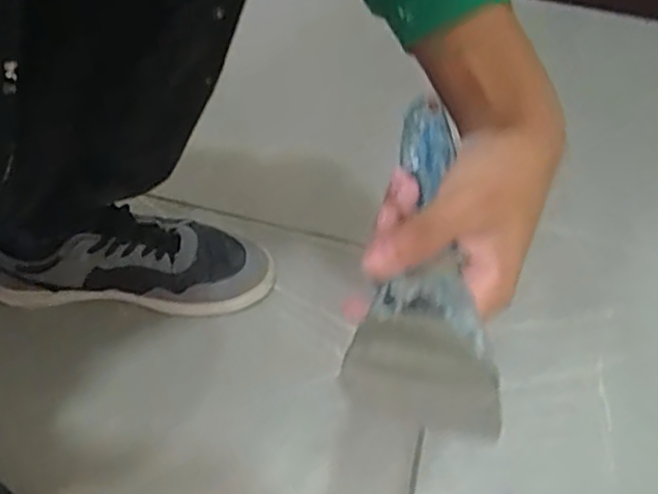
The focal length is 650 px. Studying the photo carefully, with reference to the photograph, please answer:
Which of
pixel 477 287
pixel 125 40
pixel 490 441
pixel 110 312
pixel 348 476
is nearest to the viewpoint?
pixel 490 441

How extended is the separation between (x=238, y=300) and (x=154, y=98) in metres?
0.237

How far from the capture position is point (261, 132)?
2.449 ft

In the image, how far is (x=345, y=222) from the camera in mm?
726

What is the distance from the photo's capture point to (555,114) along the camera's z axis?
339mm

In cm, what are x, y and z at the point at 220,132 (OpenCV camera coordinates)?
(-12.7, -13.4, 75.2)

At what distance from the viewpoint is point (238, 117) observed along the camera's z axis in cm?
74.8

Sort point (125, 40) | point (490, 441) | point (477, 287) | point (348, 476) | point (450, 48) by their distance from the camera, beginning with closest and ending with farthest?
point (490, 441), point (477, 287), point (450, 48), point (125, 40), point (348, 476)

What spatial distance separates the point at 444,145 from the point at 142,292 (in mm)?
393

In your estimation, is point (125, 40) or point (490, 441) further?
point (125, 40)

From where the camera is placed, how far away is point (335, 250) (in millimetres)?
723

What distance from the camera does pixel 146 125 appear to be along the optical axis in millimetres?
510

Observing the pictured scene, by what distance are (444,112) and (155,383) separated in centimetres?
39.1

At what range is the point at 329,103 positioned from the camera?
71.7 cm

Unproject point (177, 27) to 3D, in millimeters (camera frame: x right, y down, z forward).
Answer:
(-104, -150, 441)

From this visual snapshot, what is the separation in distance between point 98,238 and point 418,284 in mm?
373

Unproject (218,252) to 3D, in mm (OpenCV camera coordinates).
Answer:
(-112, 6, 654)

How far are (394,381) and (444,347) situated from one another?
36 mm

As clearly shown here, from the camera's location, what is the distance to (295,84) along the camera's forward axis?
0.724m

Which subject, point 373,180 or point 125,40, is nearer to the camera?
point 125,40

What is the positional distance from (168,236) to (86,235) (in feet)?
0.289

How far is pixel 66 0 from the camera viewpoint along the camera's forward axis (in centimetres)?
41.3
